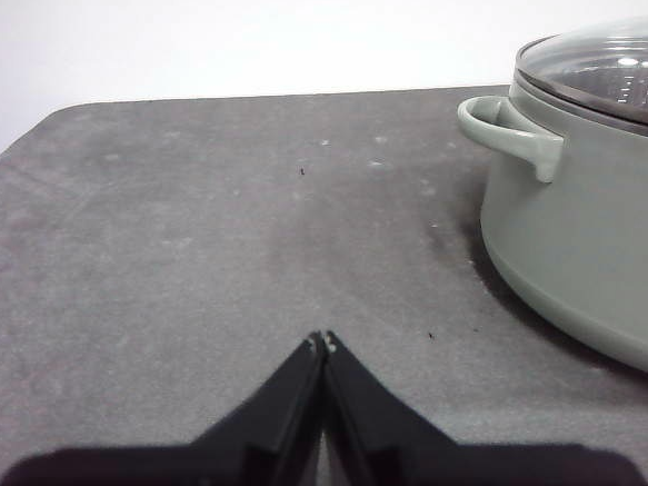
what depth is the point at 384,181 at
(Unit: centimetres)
approx. 49.2 centimetres
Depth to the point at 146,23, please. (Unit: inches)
approx. 27.2 inches
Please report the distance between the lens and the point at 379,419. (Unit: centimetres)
approx. 8.6 centimetres
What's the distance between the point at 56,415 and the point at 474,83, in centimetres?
approx. 71.2 centimetres
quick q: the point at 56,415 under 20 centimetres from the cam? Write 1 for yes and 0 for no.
0
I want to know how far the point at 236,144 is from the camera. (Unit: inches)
approx. 23.1 inches
